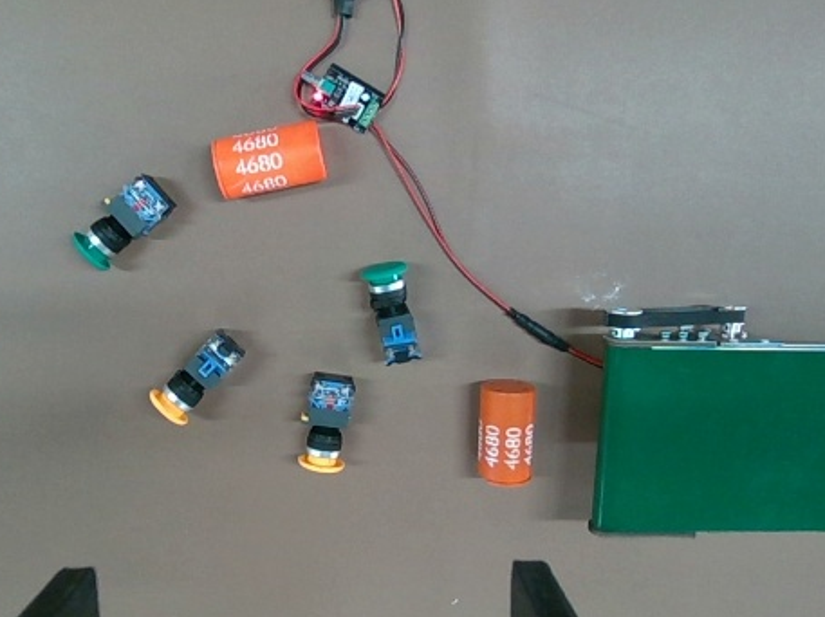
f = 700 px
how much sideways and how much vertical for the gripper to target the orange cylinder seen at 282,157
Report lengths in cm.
Slide 4.4cm to the left and 14.7cm up.

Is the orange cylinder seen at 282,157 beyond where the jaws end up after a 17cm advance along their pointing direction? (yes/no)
Yes.

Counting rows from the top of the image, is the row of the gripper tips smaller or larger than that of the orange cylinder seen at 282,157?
The row number is larger for the gripper tips.

